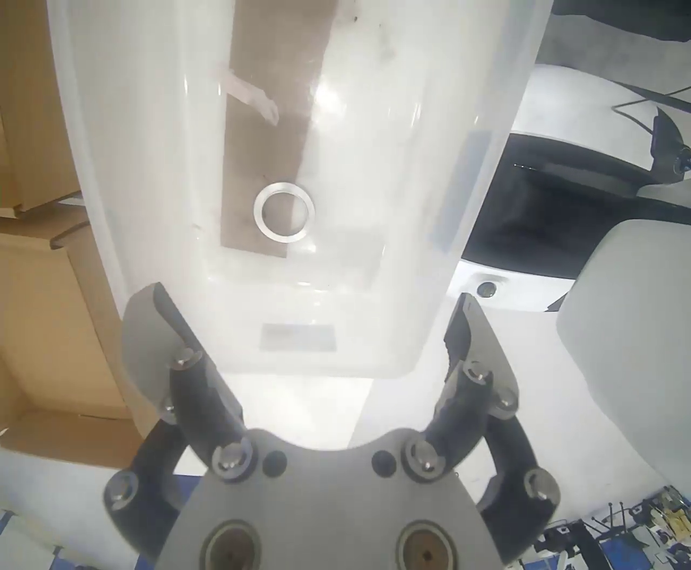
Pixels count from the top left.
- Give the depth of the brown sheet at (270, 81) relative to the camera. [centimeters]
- 17.4 centimeters
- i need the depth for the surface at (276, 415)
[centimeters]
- 36.0 centimeters
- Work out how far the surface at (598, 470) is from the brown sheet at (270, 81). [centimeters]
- 295.6 centimeters
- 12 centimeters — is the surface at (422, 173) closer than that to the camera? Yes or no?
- no
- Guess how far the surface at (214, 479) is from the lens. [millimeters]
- 56 millimeters
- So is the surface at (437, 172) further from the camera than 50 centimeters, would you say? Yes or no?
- no
